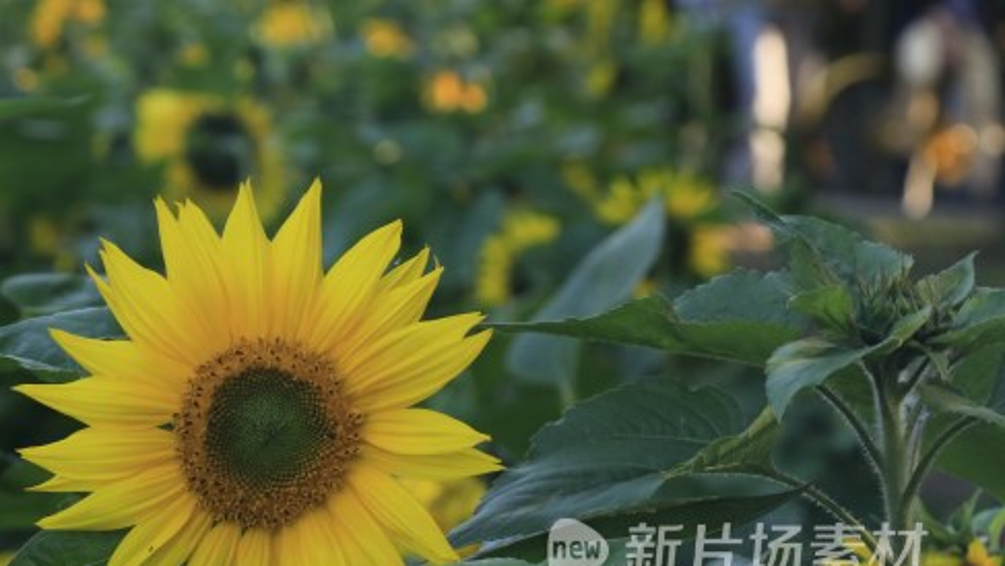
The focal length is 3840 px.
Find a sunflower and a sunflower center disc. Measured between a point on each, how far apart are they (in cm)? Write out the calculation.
Sunflower: pixel (263, 424), depth ≈ 131.8 cm
Sunflower center disc: pixel (265, 434), depth ≈ 132.1 cm
Gap across the image ≈ 0.4 cm
Depth gap = 132.1 − 131.8 = 0.3 cm
Straight-line distance = √(gap across the image² + depth gap²) = √(0.4² + 0.3²) = 0.5 cm
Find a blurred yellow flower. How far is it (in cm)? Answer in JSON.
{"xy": [209, 147], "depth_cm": 331.6}
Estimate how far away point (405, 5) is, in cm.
416.0
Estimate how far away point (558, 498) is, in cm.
133.5
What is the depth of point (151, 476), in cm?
132.8
